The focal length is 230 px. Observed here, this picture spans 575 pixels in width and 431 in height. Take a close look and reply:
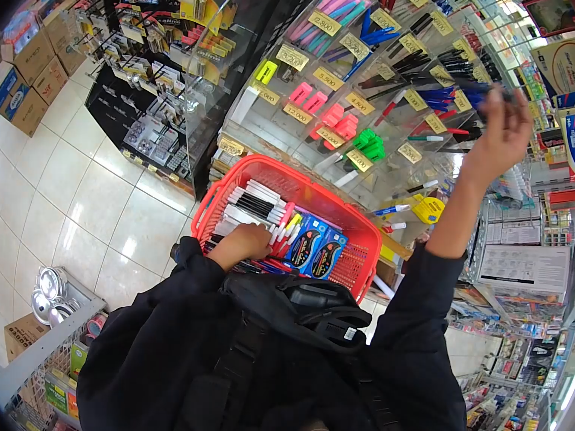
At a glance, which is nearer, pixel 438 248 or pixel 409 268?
pixel 438 248

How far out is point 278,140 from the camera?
0.500 metres

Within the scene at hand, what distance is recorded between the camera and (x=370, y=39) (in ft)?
0.992

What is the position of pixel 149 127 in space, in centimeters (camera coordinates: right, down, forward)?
(-74.7, -46.9, 102.8)

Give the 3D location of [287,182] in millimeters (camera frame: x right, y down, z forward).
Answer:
(0, -84, 597)

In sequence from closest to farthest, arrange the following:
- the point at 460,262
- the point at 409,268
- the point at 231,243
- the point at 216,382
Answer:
the point at 216,382 < the point at 460,262 < the point at 409,268 < the point at 231,243

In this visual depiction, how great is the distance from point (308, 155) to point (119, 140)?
39.84 inches

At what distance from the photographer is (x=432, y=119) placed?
1.178 ft

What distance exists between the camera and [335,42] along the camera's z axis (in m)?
0.314

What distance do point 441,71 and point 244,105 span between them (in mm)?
379

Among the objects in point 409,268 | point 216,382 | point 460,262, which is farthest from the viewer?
point 409,268

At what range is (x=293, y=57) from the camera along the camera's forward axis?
321mm

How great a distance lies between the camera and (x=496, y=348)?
2.988 metres

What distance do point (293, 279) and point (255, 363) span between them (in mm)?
140

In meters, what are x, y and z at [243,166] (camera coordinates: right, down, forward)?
(-0.086, -0.093, 0.437)

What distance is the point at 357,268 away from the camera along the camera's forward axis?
59.0cm

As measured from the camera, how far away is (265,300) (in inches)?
11.40

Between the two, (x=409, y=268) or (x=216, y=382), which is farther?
(x=409, y=268)

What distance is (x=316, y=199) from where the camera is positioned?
0.618 metres

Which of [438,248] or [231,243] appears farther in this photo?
[231,243]

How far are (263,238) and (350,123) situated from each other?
27.8cm

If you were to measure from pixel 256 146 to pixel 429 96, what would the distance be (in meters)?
0.366

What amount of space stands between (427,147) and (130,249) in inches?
56.27
